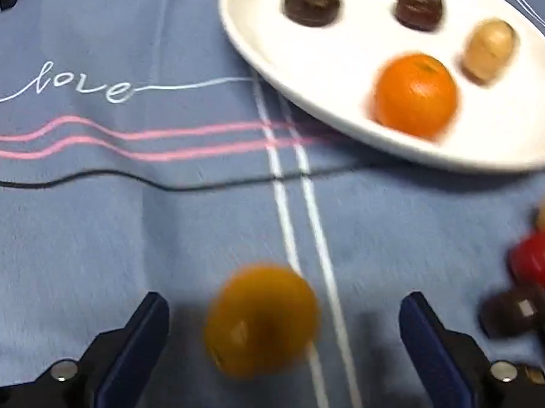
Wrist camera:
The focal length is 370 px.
The straight-line distance between the white oval plate at (495, 141) and the tan fruit at (489, 49) is 2.4 in.
Width-wise, the blurred yellow-orange fruit at (262, 321) comes in at 1.6 in.
Between the blurred yellow-orange fruit at (262, 321) and the white oval plate at (495, 141), the one that lies farther from the camera is the white oval plate.
